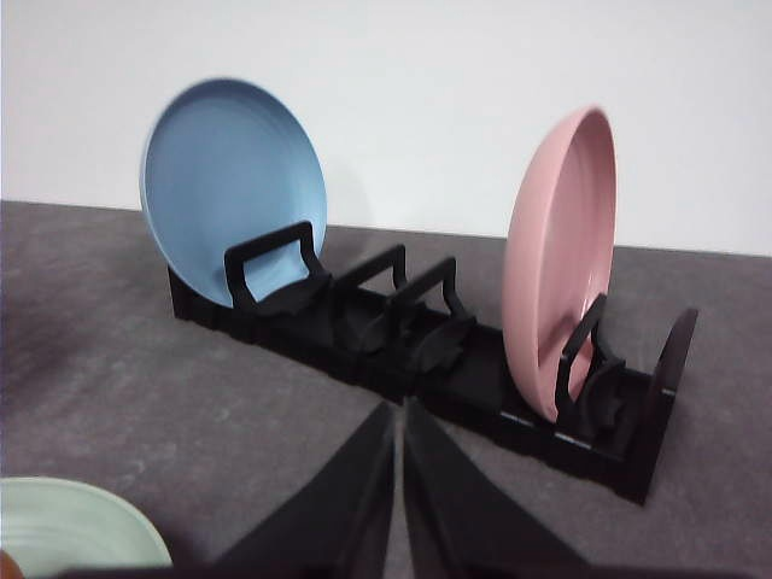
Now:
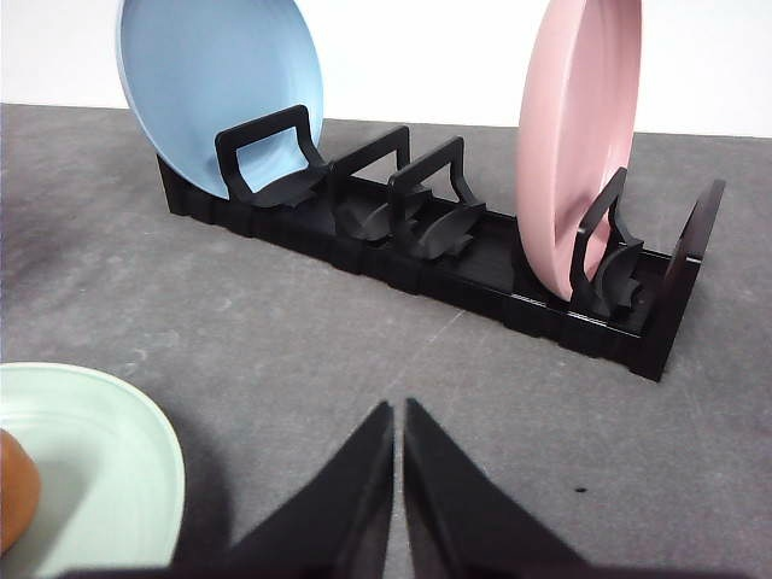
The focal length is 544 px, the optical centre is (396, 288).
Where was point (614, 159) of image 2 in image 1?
[595, 284]
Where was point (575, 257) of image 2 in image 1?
[559, 382]
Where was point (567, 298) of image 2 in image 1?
[552, 420]
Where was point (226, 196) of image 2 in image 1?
[230, 305]
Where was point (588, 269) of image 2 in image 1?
[572, 388]
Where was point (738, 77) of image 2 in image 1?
[711, 200]
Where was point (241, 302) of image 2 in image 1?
[239, 412]
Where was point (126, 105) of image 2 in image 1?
[138, 207]
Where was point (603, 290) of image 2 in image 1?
[587, 410]
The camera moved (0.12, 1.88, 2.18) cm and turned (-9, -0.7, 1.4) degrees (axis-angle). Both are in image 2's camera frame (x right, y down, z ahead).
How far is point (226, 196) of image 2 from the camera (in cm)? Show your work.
Match in image 1: (230, 305)
Lens distortion: small
Without the rotation = (230, 305) rotated by (9, 0.7, -1.4) degrees = (236, 223)
Parallax in y = 223 − 196 = 27 px
Pixels from centre = 223 − 288 = -65 px
Depth = (focal length × move down − pixels from centre × move ahead) ÷ parallax = (544 × 1.88 − (-65) × 2.18) ÷ 27 = (1022.72 − (-141.7)) ÷ 27 = 1164.42 ÷ 27 = 43.1 cm
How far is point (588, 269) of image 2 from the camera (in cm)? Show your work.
Match in image 1: (572, 388)
Lens distortion: small
Without the rotation = (572, 388) rotated by (9, 0.7, -1.4) degrees = (578, 297)
Parallax in y = 297 − 269 = 28 px
Pixels from centre = 297 − 288 = 9 px
Depth = (focal length × move down − pixels from centre × move ahead) ÷ parallax = (544 × 1.88 − 9 × 2.18) ÷ 28 = (1022.72 − 19.62) ÷ 28 = 1003.1 ÷ 28 = 35.8 cm
